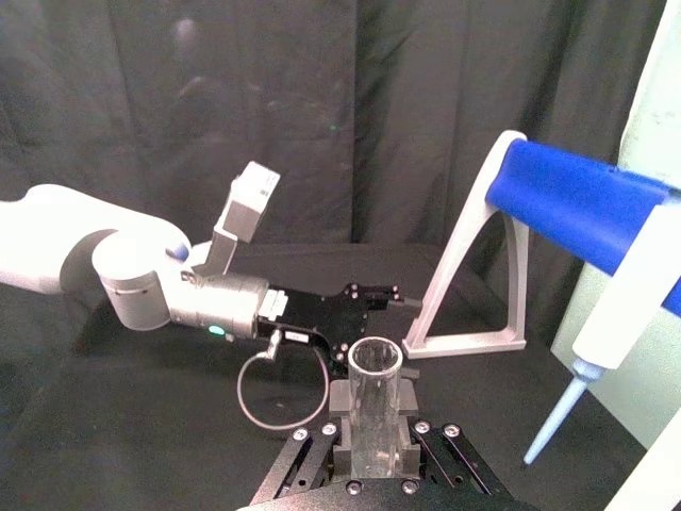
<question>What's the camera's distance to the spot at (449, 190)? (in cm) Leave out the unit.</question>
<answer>81.7</answer>
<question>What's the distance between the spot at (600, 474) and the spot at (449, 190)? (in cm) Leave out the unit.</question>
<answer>54.3</answer>
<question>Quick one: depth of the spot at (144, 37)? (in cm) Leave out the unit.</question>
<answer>65.2</answer>
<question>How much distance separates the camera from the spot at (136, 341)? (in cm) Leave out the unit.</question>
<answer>51.5</answer>
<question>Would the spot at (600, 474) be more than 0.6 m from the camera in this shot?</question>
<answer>Nope</answer>
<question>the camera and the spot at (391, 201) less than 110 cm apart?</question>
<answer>Yep</answer>
